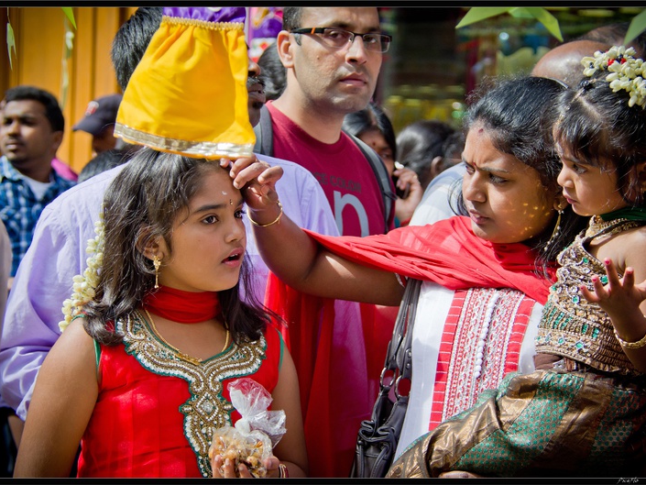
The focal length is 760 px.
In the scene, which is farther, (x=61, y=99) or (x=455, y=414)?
(x=61, y=99)

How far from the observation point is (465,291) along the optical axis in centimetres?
221

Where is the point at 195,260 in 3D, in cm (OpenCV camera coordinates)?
(-35, 5, 208)

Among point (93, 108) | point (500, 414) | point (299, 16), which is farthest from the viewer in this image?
point (93, 108)

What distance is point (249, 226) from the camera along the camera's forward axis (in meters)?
2.49

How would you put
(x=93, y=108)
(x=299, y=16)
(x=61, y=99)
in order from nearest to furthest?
(x=299, y=16), (x=93, y=108), (x=61, y=99)

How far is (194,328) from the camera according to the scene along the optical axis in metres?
2.15

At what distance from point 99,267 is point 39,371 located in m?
0.35

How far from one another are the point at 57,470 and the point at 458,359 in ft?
3.59

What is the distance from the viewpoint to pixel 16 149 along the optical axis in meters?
4.66

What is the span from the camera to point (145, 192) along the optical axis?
2139 mm

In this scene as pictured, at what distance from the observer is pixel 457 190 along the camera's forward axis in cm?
262

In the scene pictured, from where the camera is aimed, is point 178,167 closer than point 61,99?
Yes

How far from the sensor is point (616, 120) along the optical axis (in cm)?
190

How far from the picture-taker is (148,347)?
79.8 inches

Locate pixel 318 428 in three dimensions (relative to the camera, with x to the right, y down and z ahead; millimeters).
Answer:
(-15, 598, 2457)

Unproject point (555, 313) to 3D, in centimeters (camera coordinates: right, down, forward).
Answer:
(59, 18, 195)

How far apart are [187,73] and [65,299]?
81 centimetres

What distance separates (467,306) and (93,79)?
4.67 m

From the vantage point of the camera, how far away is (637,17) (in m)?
2.76

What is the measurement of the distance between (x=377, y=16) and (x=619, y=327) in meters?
1.93

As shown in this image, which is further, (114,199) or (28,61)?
(28,61)

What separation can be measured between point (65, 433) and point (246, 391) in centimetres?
46
